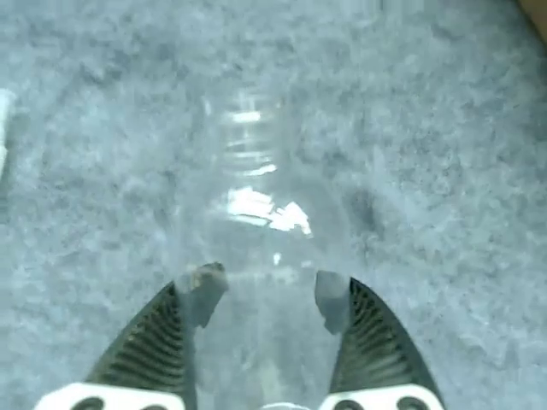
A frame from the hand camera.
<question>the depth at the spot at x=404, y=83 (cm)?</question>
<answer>15.6 cm, roughly.</answer>
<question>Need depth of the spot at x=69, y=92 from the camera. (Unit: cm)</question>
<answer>17.3 cm or so.</answer>
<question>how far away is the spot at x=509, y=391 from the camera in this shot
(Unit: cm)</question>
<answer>Approximately 13.5 cm.</answer>
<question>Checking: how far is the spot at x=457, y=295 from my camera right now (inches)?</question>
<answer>Maybe 5.6 in.</answer>
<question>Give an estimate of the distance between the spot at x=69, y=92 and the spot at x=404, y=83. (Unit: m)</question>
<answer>About 0.145 m, straight-line.</answer>
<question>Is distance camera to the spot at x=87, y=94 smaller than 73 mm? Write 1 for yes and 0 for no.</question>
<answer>0</answer>
